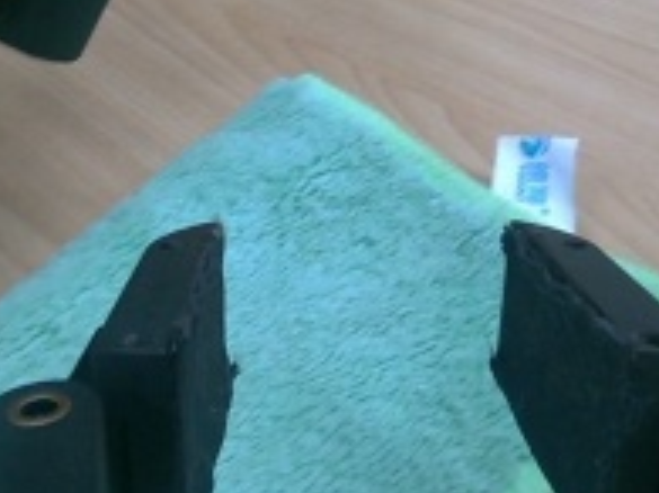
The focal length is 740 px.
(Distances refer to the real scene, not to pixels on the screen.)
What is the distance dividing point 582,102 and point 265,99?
93 millimetres

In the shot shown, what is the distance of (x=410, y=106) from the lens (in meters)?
0.222

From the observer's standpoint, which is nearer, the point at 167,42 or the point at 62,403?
the point at 62,403

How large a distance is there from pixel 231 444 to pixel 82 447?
0.324ft

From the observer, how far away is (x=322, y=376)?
0.166m

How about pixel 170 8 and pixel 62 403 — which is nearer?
pixel 62 403

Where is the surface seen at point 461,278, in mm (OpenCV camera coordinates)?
(31, 8, 175)

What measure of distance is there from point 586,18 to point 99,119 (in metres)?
0.161

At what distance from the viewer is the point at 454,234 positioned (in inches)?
7.09

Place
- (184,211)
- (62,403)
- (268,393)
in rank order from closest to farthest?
(62,403), (268,393), (184,211)

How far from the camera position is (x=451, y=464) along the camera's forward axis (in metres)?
0.153

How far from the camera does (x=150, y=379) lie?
7.2 cm

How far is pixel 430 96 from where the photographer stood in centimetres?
22.4

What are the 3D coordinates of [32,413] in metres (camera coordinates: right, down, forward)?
(-0.029, 0.016, 0.070)

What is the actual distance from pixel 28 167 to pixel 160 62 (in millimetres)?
57

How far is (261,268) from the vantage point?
0.181 metres

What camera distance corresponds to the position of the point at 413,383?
0.535 ft

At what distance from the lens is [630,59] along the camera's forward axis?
8.95 inches

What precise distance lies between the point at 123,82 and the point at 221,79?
0.033 metres

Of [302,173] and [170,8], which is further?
[170,8]

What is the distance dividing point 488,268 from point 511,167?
29 mm

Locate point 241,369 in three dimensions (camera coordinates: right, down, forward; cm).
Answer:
(-2.0, 2.8, 16.8)

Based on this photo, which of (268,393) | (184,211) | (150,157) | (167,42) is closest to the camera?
(268,393)
